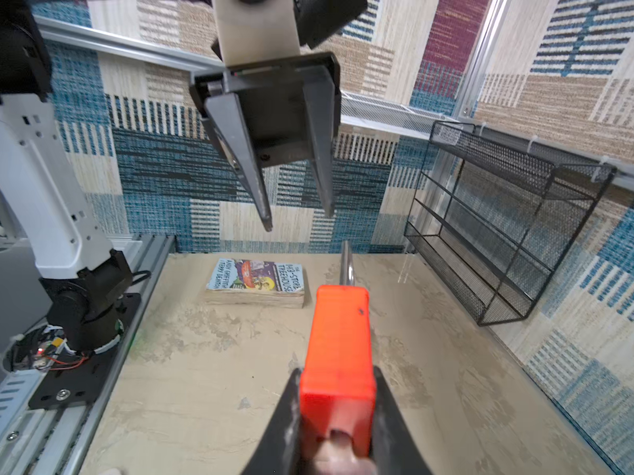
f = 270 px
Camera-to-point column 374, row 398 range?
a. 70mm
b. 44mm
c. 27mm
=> a. 70mm
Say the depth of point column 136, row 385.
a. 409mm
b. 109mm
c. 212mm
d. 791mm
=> a. 409mm
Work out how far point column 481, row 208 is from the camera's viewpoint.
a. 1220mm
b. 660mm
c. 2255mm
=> b. 660mm
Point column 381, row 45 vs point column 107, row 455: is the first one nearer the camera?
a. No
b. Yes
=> a. No
